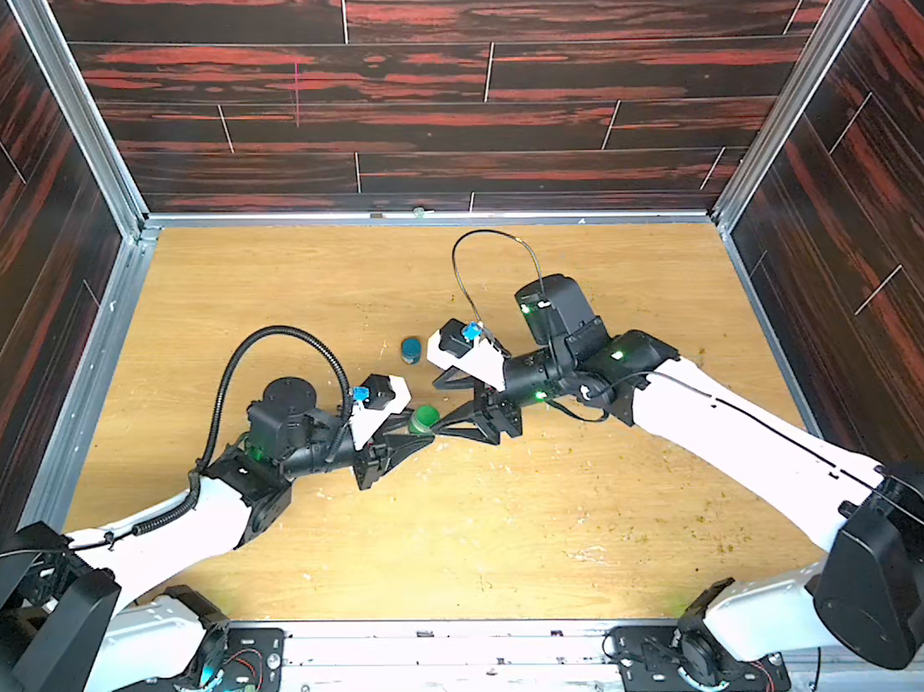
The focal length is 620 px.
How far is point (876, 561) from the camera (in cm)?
40.6
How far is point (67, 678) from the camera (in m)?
0.43
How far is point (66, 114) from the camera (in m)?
1.02
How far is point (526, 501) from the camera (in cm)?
88.1
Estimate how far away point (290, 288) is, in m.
1.13
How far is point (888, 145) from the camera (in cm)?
84.0
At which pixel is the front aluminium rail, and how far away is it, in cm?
(339, 674), 74.9 cm
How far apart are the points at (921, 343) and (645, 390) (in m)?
0.51
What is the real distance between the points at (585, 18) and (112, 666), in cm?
97.3
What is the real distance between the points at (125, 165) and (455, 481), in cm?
82.9
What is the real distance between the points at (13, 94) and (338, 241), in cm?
56.9
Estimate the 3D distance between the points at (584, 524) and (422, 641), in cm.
27.0
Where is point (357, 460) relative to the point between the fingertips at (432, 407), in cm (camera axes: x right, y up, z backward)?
-8.9, -5.5, 3.5
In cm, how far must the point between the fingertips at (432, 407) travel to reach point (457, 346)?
14.0
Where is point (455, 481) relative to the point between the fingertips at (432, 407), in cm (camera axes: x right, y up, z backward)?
4.1, -13.7, -14.4
